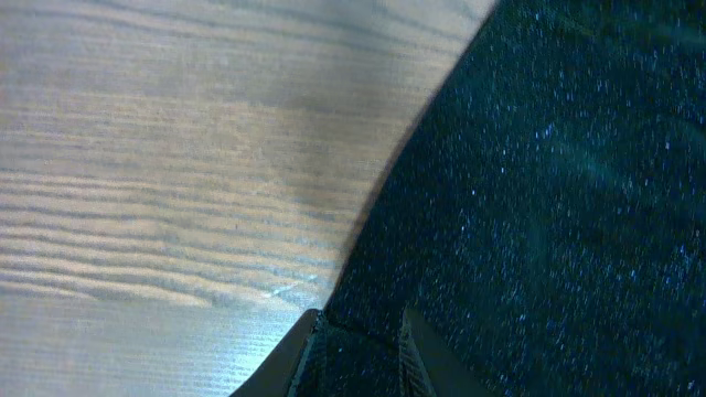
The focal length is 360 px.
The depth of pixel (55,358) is 22.8cm.
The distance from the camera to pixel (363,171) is 25.8cm.
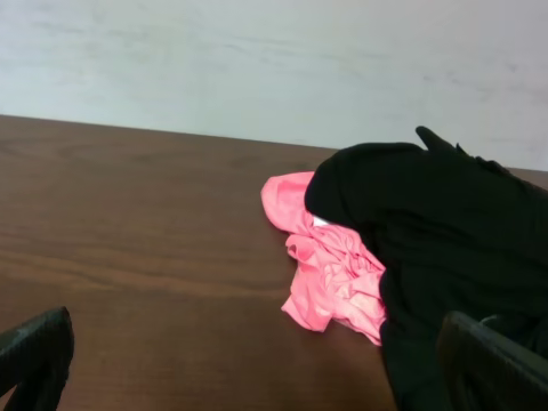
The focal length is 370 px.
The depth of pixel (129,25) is 51.1cm.
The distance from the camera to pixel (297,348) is 28.7cm.
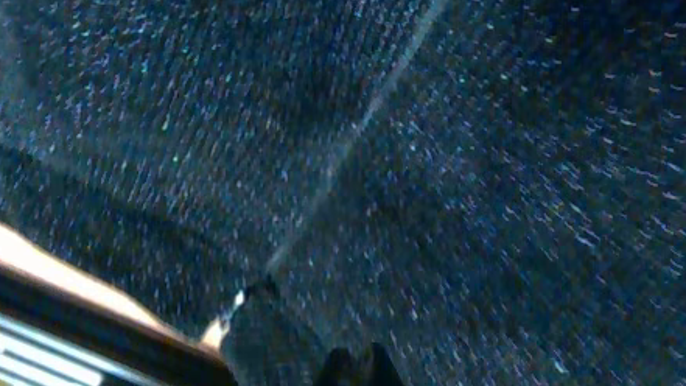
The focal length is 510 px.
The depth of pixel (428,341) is 14.0cm.
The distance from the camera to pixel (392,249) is 13.8cm.
